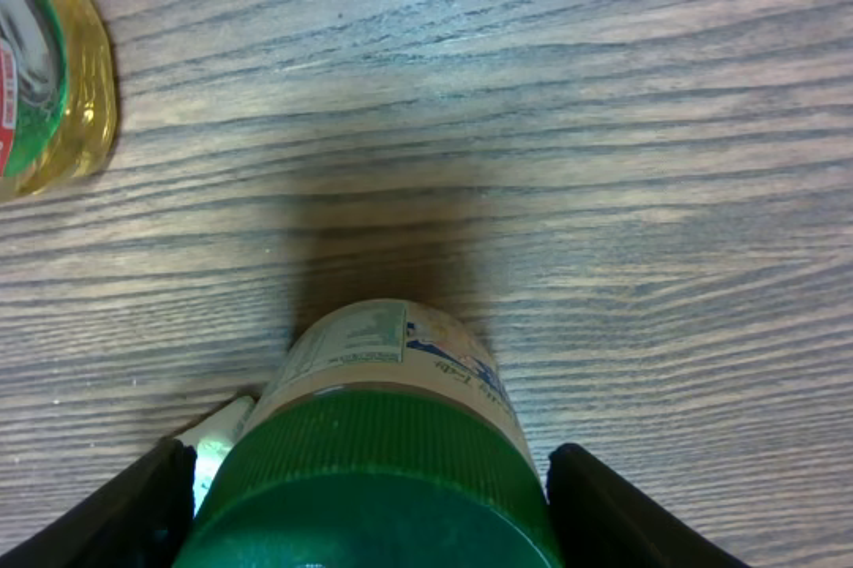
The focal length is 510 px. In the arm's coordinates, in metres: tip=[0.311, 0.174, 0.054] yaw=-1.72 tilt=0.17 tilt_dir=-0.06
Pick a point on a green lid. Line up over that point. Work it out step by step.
Green lid: pixel (373, 480)
Where the gripper would land: (388, 344)
Offset right in the image ≈ -0.001 m
Offset up in the image ≈ 0.014 m, after correcting for the viewing angle (in raw pixels, the point is below the landing spot)
Image right, in the arm's axes = (cos(yaw), sin(yaw)) = (cos(-1.72), sin(-1.72)) = (-0.149, -0.989)
Image up, in the arm's axes = (-sin(yaw), cos(yaw)) = (0.989, -0.149)
Move = offset right * image right + offset up * image up = -0.001 * (-0.149, -0.989) + 0.014 * (0.989, -0.149) = (0.014, -0.001) m
Goal = tip + move = (0.311, 0.174) + (0.014, -0.001) = (0.325, 0.173) m
Length of the move = sqrt(0.014^2 + (-0.001)^2) = 0.014 m
Lined up before moving (within 0.02 m)? 0.014 < 0.02, so yes
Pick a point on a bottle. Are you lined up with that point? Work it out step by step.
Bottle: pixel (0, 109)
Where the gripper would land: (388, 344)
Offset right in the image ≈ -0.078 m
Offset up in the image ≈ 0.065 m
Image right, in the arm's axes = (cos(yaw), sin(yaw)) = (cos(-1.72), sin(-1.72)) = (-0.149, -0.989)
Image up, in the arm's axes = (-sin(yaw), cos(yaw)) = (0.989, -0.149)
Move = offset right * image right + offset up * image up = -0.078 * (-0.149, -0.989) + 0.065 * (0.989, -0.149) = (0.076, 0.067) m
Goal = tip + move = (0.311, 0.174) + (0.076, 0.067) = (0.387, 0.241) m
Length of the move = sqrt(0.076^2 + 0.067^2) = 0.101 m
Lined up (within 0.02 m)? 0.101 >= 0.02, so no
